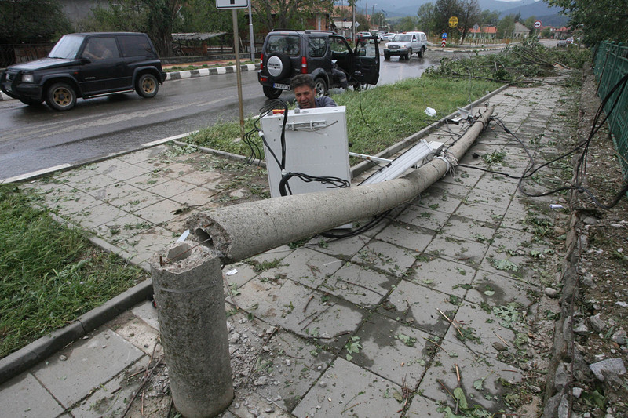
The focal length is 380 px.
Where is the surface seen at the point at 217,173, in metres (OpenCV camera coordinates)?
(-1.46, -0.54, 5.80)

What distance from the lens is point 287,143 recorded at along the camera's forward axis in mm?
3877

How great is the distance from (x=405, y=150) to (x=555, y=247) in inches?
142

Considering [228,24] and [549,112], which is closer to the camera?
[549,112]

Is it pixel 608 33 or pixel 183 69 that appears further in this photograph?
pixel 183 69

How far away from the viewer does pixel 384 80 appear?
57.9 ft

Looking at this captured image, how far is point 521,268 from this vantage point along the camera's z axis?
12.0 ft

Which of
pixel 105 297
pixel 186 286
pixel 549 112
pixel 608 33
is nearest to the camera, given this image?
pixel 186 286

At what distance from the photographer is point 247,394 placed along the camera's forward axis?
2385mm

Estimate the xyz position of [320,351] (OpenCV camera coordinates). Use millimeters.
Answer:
(47, 1013, 2707)

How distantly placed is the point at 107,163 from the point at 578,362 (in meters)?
6.58

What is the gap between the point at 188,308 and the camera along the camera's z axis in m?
1.88

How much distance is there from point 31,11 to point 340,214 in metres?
24.4

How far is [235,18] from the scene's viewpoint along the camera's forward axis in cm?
648

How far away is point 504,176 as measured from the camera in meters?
5.95

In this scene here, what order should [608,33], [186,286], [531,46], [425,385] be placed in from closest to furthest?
[186,286] < [425,385] < [608,33] < [531,46]

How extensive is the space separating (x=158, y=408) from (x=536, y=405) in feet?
7.46

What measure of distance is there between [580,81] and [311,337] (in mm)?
18062

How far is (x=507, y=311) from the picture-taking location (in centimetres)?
308

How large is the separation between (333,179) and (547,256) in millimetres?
2282

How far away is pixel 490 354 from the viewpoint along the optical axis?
2.67 metres

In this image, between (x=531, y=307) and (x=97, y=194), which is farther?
(x=97, y=194)

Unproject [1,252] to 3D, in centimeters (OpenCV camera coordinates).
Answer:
(-280, 39, 343)
